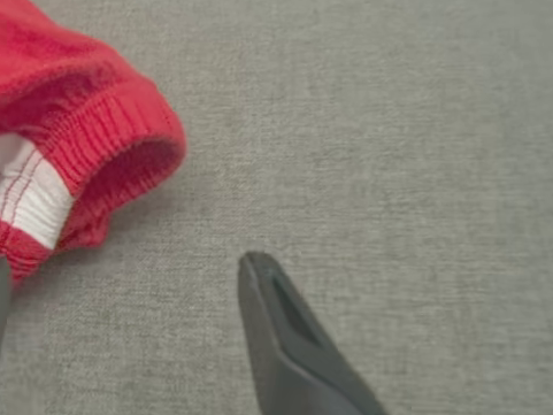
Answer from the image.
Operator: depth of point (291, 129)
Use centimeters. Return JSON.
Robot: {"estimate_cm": 19.0}
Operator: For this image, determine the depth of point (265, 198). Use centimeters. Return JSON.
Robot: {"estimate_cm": 17.4}
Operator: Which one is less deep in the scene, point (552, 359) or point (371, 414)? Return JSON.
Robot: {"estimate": "point (371, 414)"}
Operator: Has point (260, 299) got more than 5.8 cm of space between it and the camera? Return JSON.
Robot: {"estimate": true}
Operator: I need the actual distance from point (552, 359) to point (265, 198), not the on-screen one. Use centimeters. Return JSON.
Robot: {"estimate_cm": 8.0}
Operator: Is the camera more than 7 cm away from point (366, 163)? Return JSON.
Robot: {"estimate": true}
